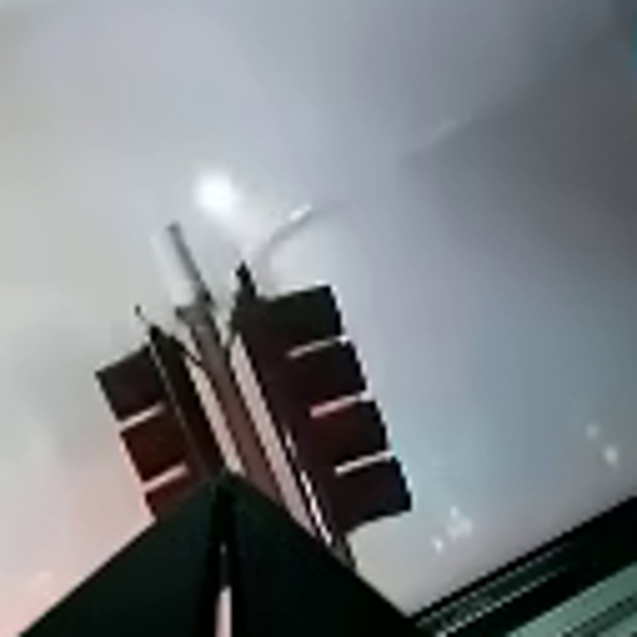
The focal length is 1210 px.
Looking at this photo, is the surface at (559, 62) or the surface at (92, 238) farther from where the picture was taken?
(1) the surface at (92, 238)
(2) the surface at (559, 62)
2
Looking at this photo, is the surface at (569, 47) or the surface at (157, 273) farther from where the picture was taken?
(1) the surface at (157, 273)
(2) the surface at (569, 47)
2
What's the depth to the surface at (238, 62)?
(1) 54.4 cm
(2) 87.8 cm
1
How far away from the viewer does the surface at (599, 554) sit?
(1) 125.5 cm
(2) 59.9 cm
2
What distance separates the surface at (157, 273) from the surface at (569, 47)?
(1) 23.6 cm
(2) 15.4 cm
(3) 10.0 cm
1
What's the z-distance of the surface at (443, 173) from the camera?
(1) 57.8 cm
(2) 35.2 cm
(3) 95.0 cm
1
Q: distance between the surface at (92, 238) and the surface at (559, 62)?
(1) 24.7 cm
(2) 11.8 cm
1
